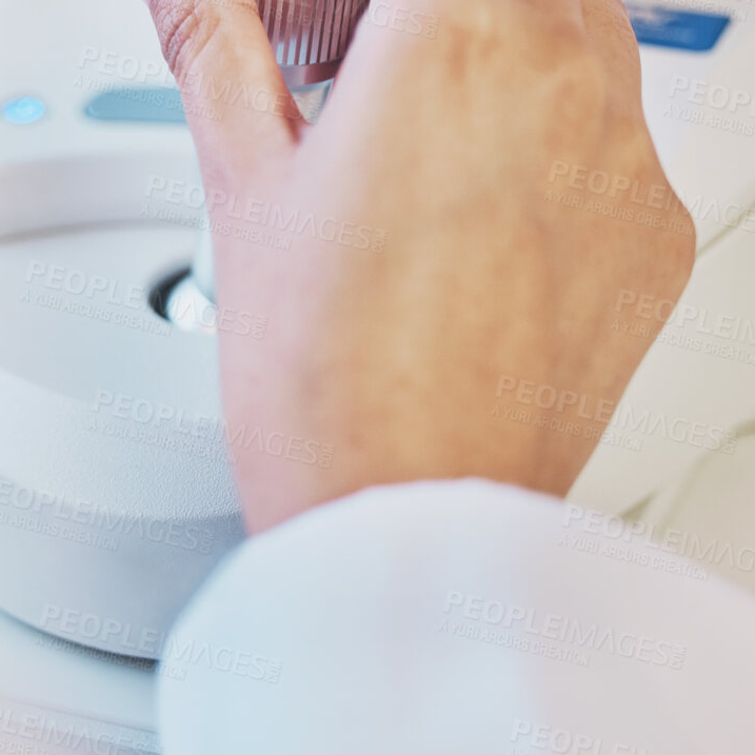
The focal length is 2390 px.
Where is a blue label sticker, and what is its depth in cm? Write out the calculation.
Position in the image: (675, 26)
Endpoints: (628, 15), (722, 33)
Size in the image = √((722 − 628)² + (33 − 15)²) = 96 px
Actual size ≈ 2.4 cm
Depth = focal length × actual size ÷ size in the image = 2390 × 2.4 ÷ 96 = 59.8 cm
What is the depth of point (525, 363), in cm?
45.8
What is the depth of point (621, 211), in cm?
47.2
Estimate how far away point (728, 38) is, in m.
0.580
